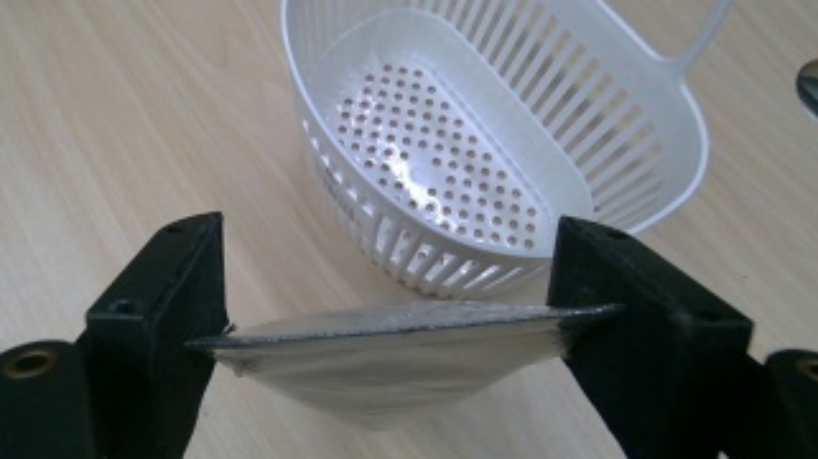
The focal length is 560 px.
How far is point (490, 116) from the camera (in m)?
0.286
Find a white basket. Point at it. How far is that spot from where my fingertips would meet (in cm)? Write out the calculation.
Where the fingertips would meet: pixel (376, 241), depth ≈ 11.2 cm
White basket: pixel (498, 113), depth ≈ 28.1 cm
Ahead = object depth - fingertip depth = 28.1 - 11.2 = 16.9 cm
Right of the fingertips ≈ 7.5 cm
Down from the fingertips ≈ -5.5 cm
Straight-line distance = √(ahead² + right² + down²) = √(16.9² + 7.5² + (-5.5)²) = 19.3 cm
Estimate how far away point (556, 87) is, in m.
0.243
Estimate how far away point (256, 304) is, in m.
0.261
